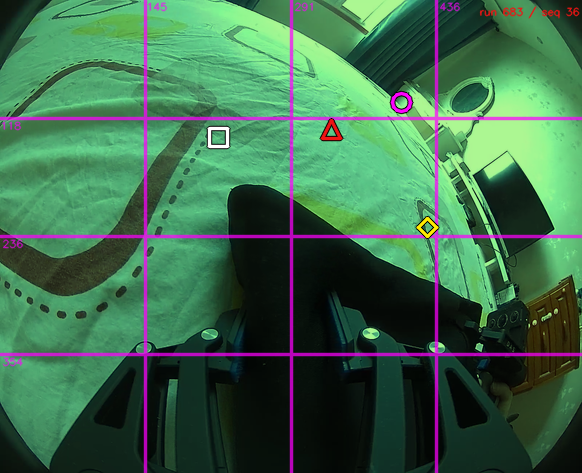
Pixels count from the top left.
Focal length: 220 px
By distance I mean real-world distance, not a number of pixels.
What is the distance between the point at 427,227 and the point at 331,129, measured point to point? 230 mm
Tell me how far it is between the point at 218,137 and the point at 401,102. 2862 mm
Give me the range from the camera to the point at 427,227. 341 mm
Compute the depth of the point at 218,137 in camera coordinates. 160 mm
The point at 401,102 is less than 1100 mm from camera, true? no
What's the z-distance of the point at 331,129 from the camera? 290 mm
